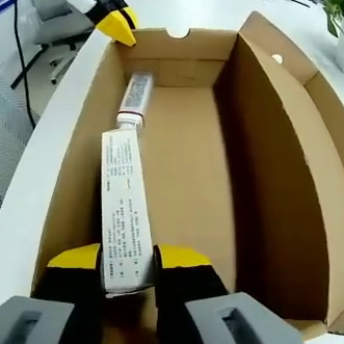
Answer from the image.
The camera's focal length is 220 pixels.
The nearer to the camera, of the long white printed pack seen at (x=126, y=206) and the open brown cardboard box seen at (x=284, y=164), is the long white printed pack.
The depth at the spot at pixel (x=8, y=35) is 118.2 centimeters.
The distance from the camera to the white capped tube seen at (x=136, y=90) comes out to 23.7 centimeters.
Comparing the spot at pixel (x=148, y=55) with the spot at pixel (x=136, y=303), the nearer to the camera is the spot at pixel (x=136, y=303).
Between the spot at pixel (x=67, y=112) and the spot at pixel (x=17, y=74), the one that comes first in depth is the spot at pixel (x=67, y=112).
The segment joining the spot at pixel (x=67, y=112) and the white capped tube seen at (x=136, y=90) has a length of 10.3 centimeters.
The additional distance from the camera to the spot at pixel (x=123, y=73), beyond the spot at pixel (x=54, y=205), is 14.6 centimeters.
The vector from the spot at pixel (x=54, y=205) to the open brown cardboard box seen at (x=284, y=164) has a length of 15.6 centimeters.
